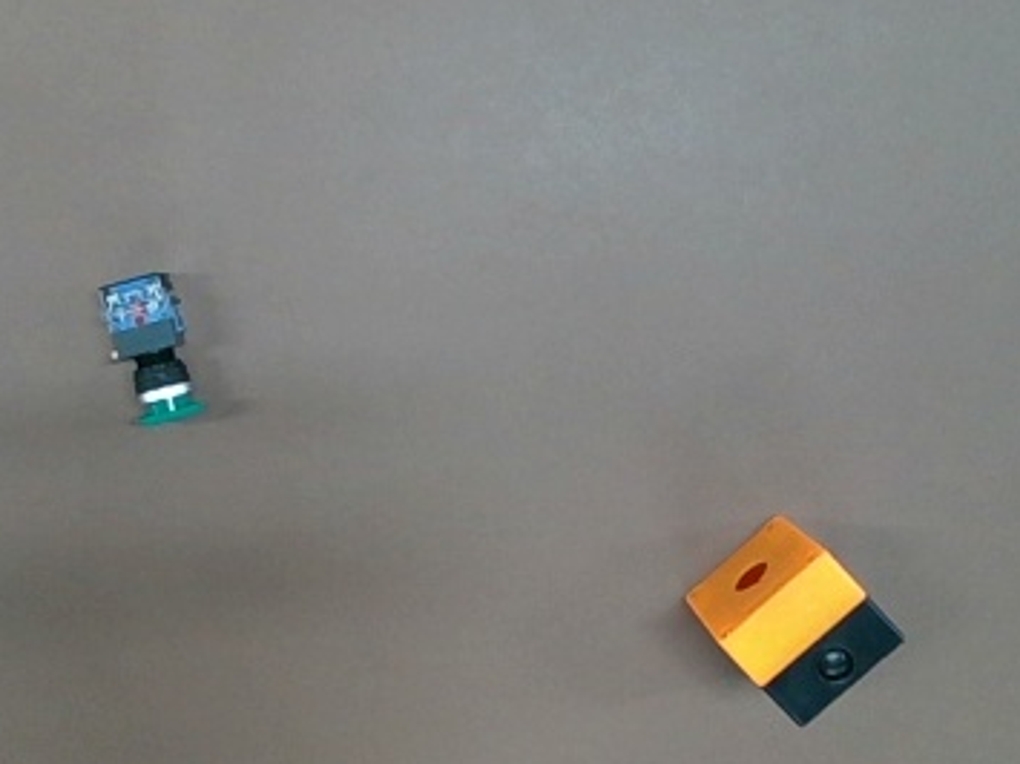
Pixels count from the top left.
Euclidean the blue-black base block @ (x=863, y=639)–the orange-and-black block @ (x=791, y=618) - 39 mm
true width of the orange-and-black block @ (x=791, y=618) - 92 mm
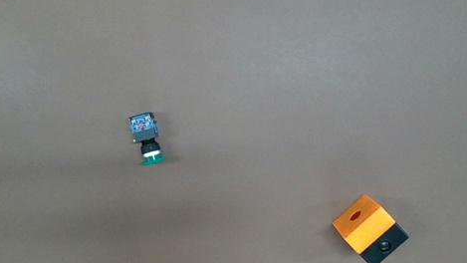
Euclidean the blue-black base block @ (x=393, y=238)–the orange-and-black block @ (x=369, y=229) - 39 mm
